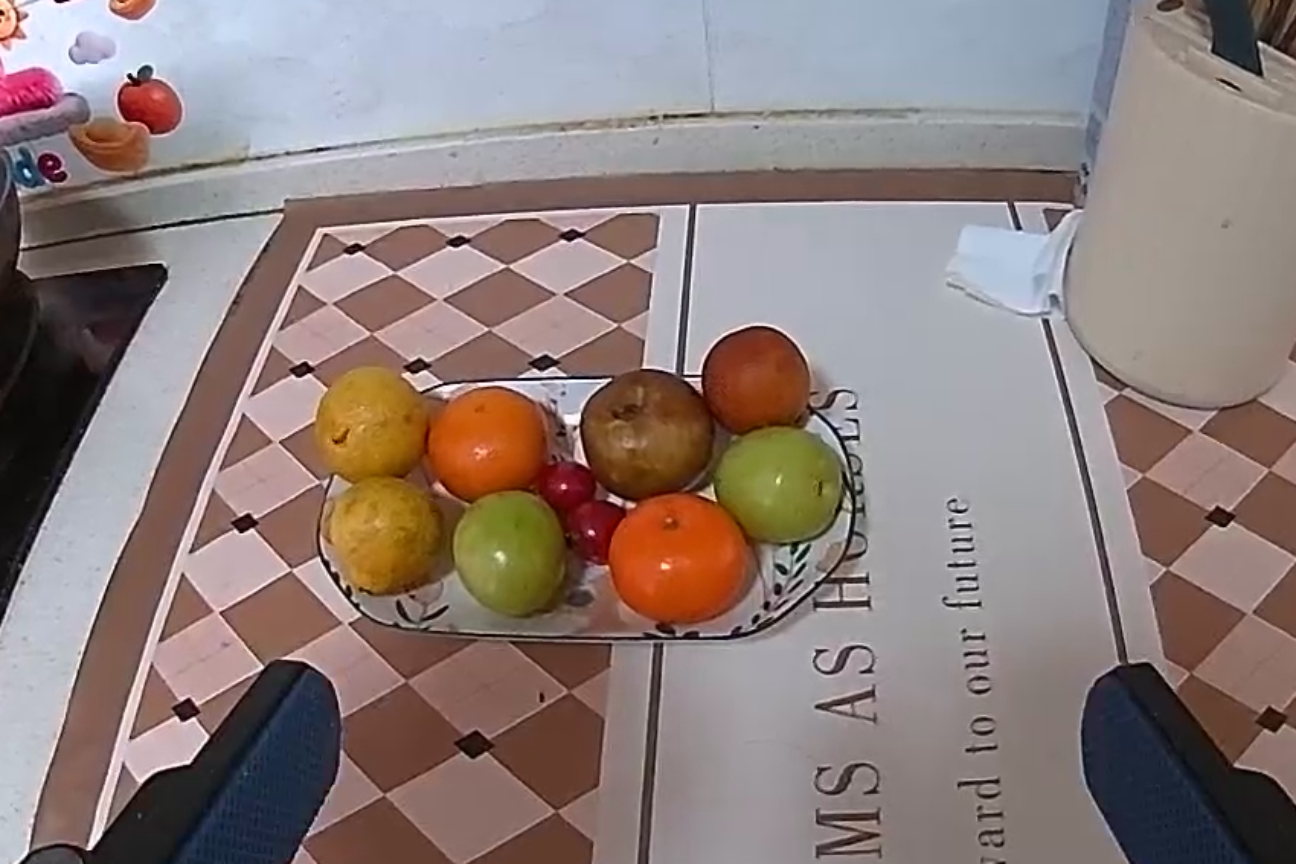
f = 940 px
If you faced the camera, which of your ears, left or right, would be farther from the cream utensil holder near (1219, 226)?
Answer: Right.
I want a half-size crop that excludes the part of the cream utensil holder near (1219, 226). Which half do I discard, right or left?
Answer: Right.
